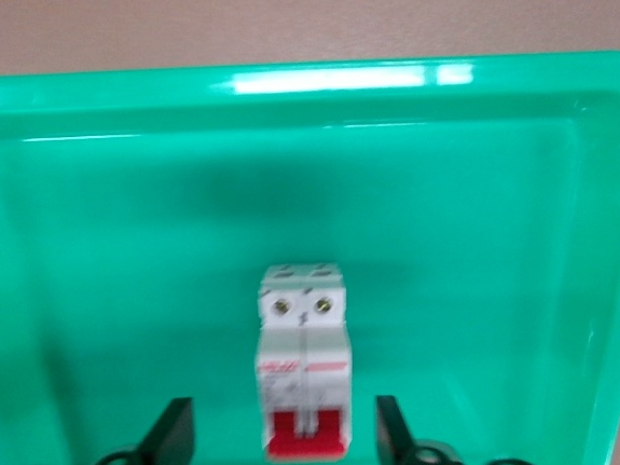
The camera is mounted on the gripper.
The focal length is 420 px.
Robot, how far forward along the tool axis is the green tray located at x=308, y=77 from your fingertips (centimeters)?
1.2 centimeters in the pointing direction.
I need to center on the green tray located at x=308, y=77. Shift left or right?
Hmm, right.
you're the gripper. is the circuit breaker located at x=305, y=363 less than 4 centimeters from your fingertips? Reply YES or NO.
YES.
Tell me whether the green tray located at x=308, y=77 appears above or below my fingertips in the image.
In the image, the green tray located at x=308, y=77 is above the fingertips.
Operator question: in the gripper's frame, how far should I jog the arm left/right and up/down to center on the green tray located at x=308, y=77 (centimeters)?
It's 1.0 centimeters right and 13.0 centimeters up in the gripper's frame.
